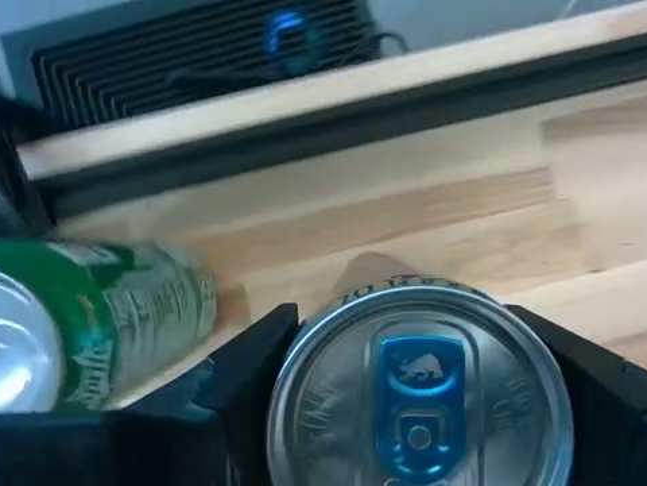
Query: Camera distance of the silver-blue soda can @ column 415, row 392?
Result: 70 mm
Query: How far into the scene is the green can @ column 90, row 317, counting from the camera?
Result: 132 mm
Query: Say the depth of the point at column 622, row 58.
Result: 213 mm
Query: Does the point at column 275, row 374 sit beyond the 62 mm mark from the camera?
Result: yes
Query: Guess how far the point at column 108, row 45 is from the lens.
Result: 562 mm
Query: What's the as-the-crow-flies distance from the point at column 622, row 58 to the green can @ column 90, row 317?
Result: 264 mm
Query: What is the true 3D distance from the silver-blue soda can @ column 415, row 392 to the point at column 108, row 45?
Result: 625 mm
Query: Find the distance between the point at column 275, row 374 and the point at column 139, row 374.
Result: 97 mm
